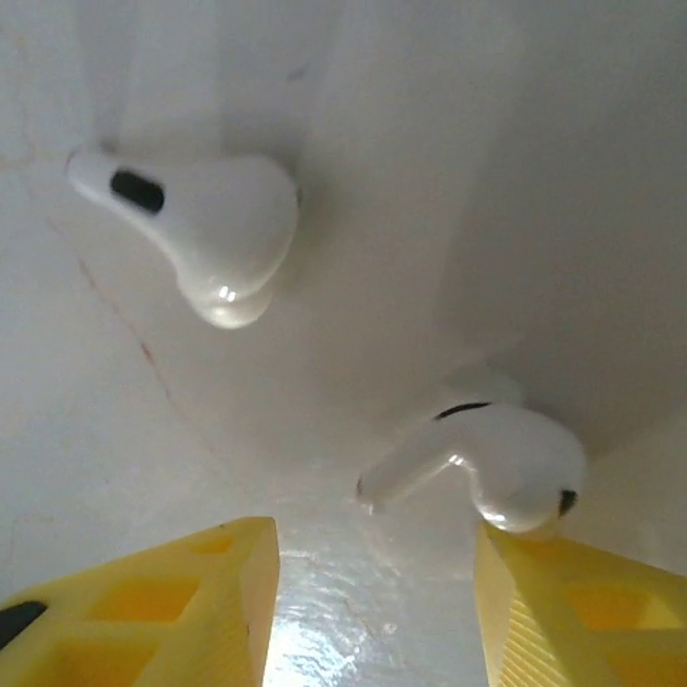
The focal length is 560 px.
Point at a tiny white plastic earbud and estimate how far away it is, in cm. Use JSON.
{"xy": [523, 461], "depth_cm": 7.0}
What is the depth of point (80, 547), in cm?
15.6
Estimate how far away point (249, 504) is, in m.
0.11
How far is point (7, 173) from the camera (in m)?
0.08
